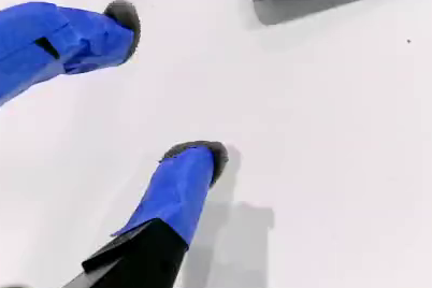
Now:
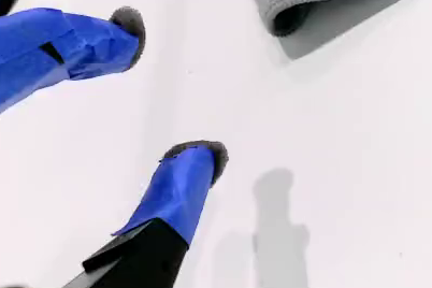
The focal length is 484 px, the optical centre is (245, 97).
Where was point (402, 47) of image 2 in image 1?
[370, 44]
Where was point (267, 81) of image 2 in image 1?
[236, 40]
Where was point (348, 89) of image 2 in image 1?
[313, 71]
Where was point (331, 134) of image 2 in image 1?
[289, 110]
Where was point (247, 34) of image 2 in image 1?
out of view
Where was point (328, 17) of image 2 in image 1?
out of view
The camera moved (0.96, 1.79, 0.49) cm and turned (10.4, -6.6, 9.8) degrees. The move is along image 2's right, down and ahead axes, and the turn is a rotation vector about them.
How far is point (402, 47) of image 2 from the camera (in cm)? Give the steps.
Same point in image 1: (370, 44)
Lens distortion: small
With the camera's turn undone = (370, 44) rotated by (-10.4, 6.6, -9.8) degrees = (426, 105)
Disparity in y = 105 - 47 = 58 px
Pixels from centre = 105 - 97 = 8 px
Depth = (focal length * move down - pixels from centre * move ahead) / disparity = (484 * 1.79 - 8 * 0.49) / 58 = (866.36 - 3.92) / 58 = 862.44 / 58 = 14.9 cm
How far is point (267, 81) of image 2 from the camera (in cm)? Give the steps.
Same point in image 1: (236, 40)
Lens distortion: small
With the camera's turn undone = (236, 40) rotated by (-10.4, 6.6, -9.8) degrees = (290, 125)
Disparity in y = 125 - 81 = 44 px
Pixels from centre = 125 - 97 = 28 px
Depth = (focal length * move down - pixels from centre * move ahead) / disparity = (484 * 1.79 - 28 * 0.49) / 44 = (866.36 - 13.72) / 44 = 852.64 / 44 = 19.4 cm
